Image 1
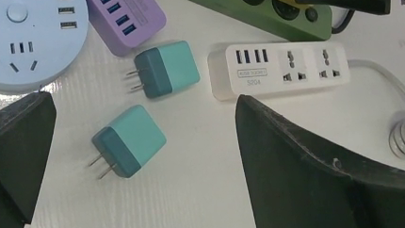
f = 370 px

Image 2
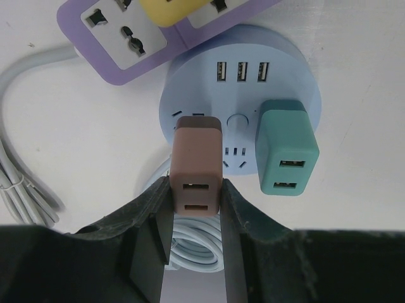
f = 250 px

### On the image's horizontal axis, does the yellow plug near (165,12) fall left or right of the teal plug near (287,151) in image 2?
left

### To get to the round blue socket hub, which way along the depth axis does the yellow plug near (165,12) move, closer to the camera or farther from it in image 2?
farther

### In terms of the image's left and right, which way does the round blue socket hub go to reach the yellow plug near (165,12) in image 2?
left

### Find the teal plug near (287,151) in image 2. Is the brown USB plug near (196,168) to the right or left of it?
left

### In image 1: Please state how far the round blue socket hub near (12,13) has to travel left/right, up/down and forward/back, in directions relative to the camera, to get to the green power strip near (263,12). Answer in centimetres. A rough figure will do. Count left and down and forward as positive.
-21, -1, +10

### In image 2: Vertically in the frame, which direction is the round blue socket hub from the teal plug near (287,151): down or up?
up

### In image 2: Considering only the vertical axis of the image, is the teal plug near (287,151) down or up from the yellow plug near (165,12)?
down

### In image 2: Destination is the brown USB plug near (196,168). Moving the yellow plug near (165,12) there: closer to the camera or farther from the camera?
farther

